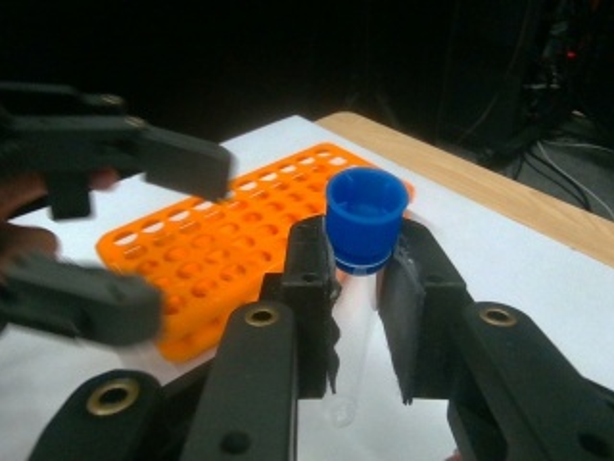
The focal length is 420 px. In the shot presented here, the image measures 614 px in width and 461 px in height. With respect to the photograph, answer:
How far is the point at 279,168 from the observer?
0.400m

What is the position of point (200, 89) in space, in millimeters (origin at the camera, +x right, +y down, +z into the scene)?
(-296, -393, 1162)

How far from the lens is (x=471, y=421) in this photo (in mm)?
71

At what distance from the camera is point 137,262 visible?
0.304 meters

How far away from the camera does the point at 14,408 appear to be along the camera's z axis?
0.895ft

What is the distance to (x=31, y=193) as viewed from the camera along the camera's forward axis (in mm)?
171

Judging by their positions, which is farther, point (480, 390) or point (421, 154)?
point (421, 154)

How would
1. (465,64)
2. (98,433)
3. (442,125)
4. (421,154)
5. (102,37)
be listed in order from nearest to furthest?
(98,433) → (421,154) → (102,37) → (465,64) → (442,125)

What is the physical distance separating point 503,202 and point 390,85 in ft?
3.956

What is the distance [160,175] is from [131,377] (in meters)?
0.135

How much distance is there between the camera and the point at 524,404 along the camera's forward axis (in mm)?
52

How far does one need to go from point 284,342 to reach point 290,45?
1443mm

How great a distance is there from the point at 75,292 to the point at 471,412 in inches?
3.90

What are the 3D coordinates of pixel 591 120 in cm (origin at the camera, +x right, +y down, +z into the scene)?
(116.2, -45.0, 166.6)

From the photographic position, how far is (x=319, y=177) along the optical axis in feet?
1.259

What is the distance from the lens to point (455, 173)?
1.653 ft

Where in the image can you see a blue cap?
(367, 223)

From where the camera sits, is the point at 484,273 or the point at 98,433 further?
the point at 484,273
